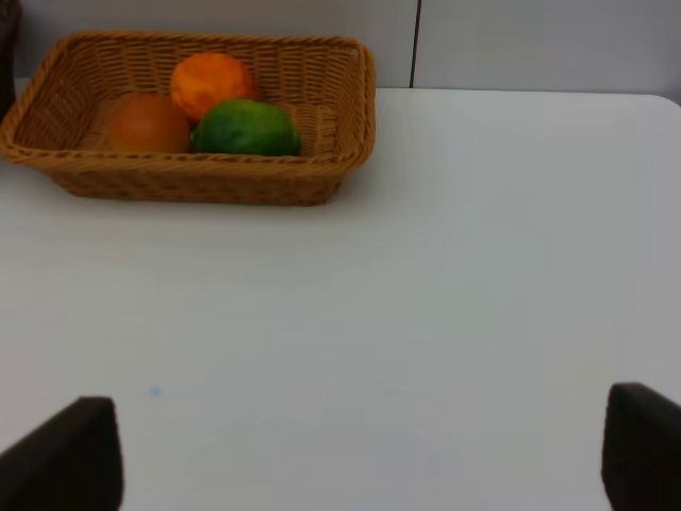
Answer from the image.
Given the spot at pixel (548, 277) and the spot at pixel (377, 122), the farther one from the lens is the spot at pixel (377, 122).
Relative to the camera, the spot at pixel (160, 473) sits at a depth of 396 mm.
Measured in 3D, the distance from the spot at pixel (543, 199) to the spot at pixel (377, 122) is 178 mm.
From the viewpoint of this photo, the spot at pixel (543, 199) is 565 mm away.
